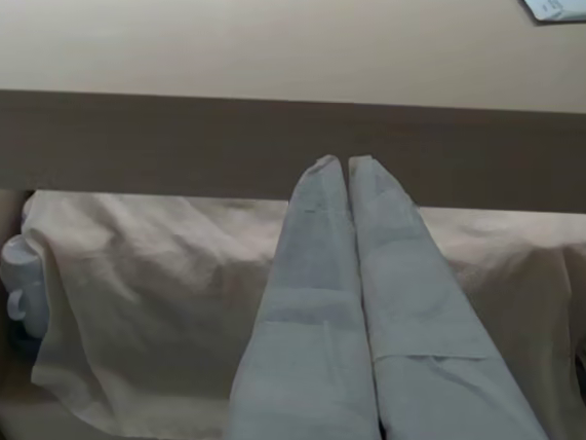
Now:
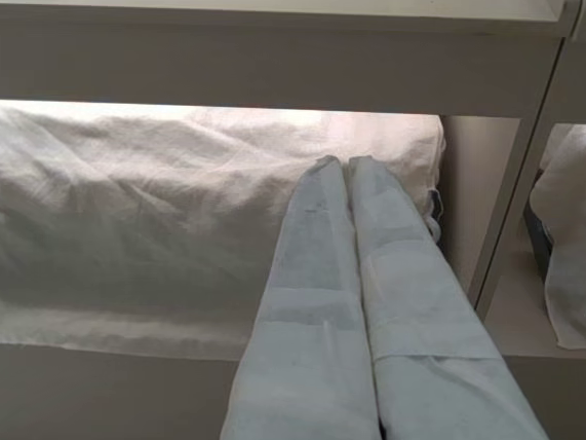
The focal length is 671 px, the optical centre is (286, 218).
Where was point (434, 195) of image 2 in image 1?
out of view
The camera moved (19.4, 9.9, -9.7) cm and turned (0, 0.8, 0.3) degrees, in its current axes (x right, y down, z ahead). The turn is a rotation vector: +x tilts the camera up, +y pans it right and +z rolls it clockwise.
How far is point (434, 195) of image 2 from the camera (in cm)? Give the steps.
Match in image 1: out of view, so can't triangulate
Depth ≈ 89.6 cm
